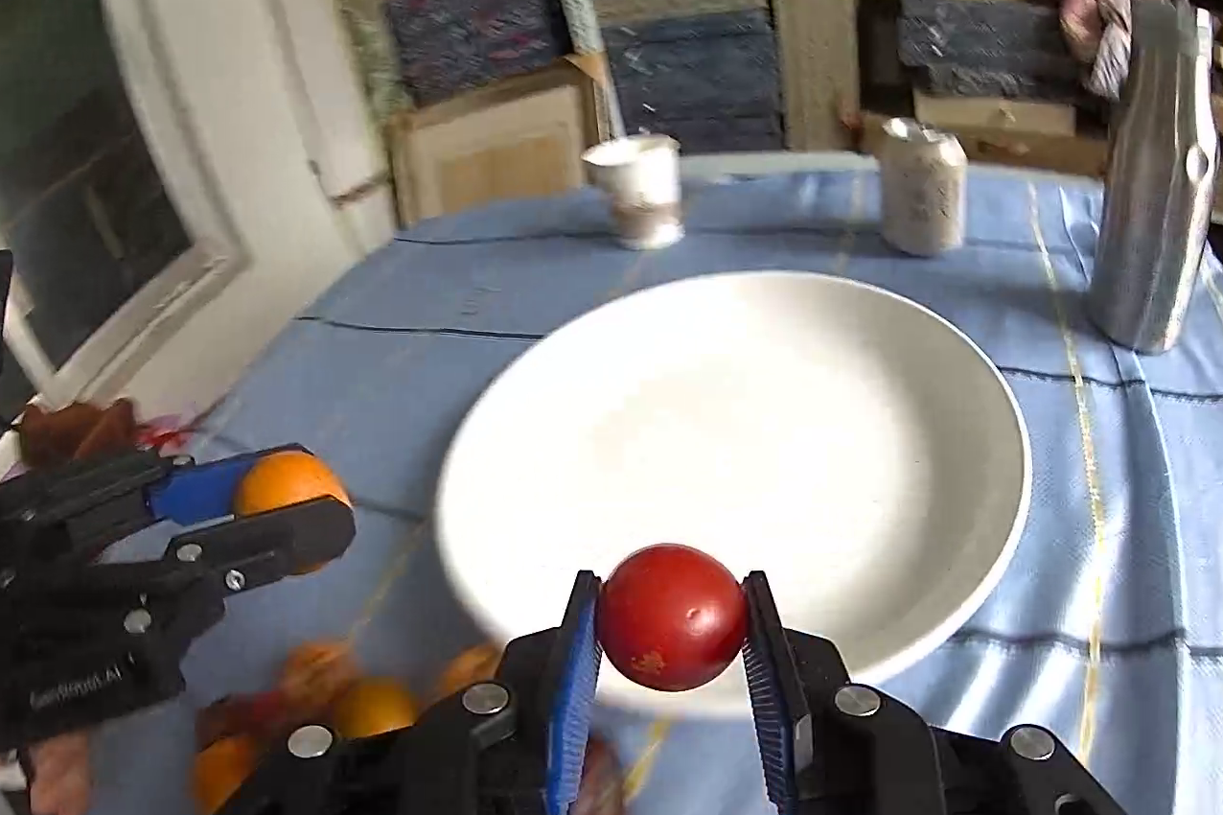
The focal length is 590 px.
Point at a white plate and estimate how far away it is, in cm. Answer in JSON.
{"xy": [816, 432], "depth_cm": 27.8}
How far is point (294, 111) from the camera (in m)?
1.101
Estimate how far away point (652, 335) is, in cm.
33.9
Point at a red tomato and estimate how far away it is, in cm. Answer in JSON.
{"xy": [672, 610], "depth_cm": 10.4}
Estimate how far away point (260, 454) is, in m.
0.153
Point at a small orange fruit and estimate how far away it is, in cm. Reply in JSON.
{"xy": [374, 706], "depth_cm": 18.1}
